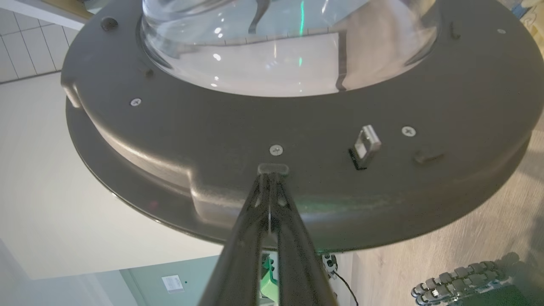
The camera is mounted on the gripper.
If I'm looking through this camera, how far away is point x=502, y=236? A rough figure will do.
41 cm
